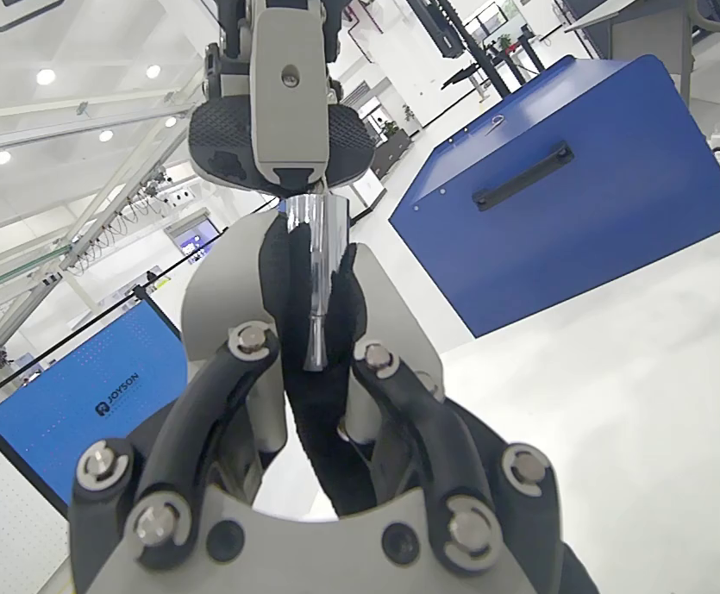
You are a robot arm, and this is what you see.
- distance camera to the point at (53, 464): 94.7 in.
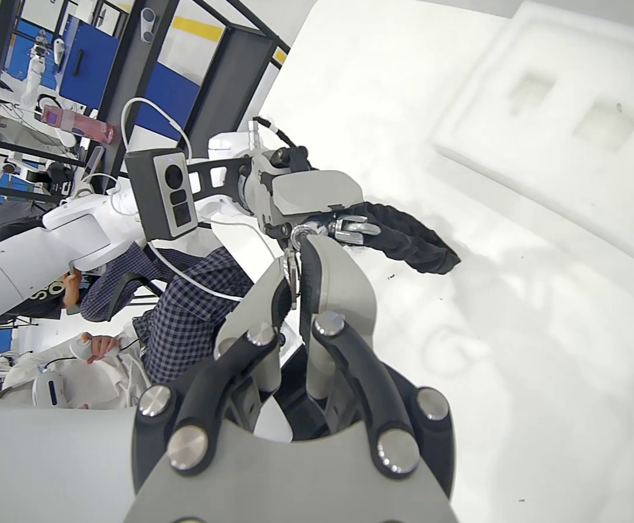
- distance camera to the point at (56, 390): 27.9 in.
